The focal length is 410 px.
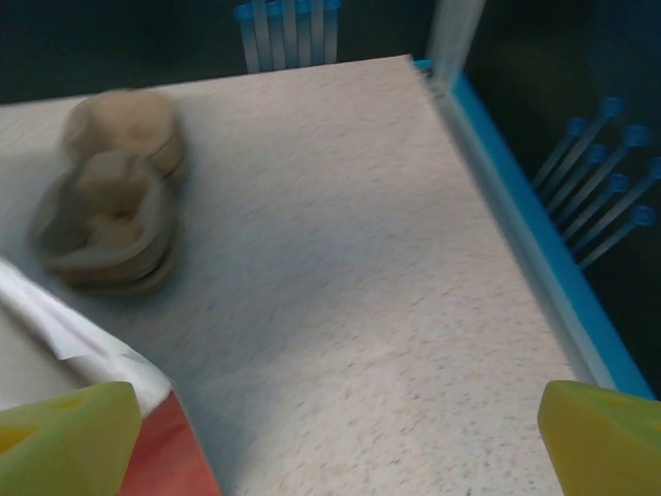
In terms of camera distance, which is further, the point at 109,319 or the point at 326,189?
the point at 326,189

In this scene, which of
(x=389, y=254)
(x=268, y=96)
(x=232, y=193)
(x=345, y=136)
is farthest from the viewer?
(x=268, y=96)

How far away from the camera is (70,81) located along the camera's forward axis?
1.706 ft

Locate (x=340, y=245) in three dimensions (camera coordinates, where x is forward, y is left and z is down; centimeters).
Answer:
(42.5, -0.9, -0.7)

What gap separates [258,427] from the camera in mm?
333

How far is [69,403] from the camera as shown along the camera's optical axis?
80 mm

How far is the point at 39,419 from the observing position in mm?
73

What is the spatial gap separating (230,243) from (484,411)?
0.949 ft

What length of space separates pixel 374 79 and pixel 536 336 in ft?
1.30

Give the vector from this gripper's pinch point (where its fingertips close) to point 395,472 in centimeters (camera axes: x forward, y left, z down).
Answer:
(22.4, -4.8, 14.0)

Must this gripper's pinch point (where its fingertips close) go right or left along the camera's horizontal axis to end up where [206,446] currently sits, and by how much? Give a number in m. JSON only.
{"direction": "left", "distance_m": 0.103}

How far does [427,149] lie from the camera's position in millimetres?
498

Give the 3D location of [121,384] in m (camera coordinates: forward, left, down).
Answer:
(0.089, 0.047, 0.029)

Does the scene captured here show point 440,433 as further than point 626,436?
Yes

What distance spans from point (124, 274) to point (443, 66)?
51.3 cm

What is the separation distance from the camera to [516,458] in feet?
1.06

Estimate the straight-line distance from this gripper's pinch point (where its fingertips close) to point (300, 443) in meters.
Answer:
0.27

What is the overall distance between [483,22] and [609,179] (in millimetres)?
280

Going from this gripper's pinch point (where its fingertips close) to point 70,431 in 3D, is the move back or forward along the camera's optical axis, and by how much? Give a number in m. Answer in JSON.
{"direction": "back", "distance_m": 0.021}

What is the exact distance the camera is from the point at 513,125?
1.622ft

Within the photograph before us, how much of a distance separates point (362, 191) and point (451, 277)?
139mm

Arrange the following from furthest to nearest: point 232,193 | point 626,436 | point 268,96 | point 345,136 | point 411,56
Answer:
point 411,56
point 268,96
point 345,136
point 232,193
point 626,436

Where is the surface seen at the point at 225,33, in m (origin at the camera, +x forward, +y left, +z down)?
(0.516, 0.137, -0.281)

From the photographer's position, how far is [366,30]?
55.3 centimetres

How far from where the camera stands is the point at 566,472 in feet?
0.28

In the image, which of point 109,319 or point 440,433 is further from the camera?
point 109,319

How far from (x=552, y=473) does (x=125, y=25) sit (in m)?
0.64
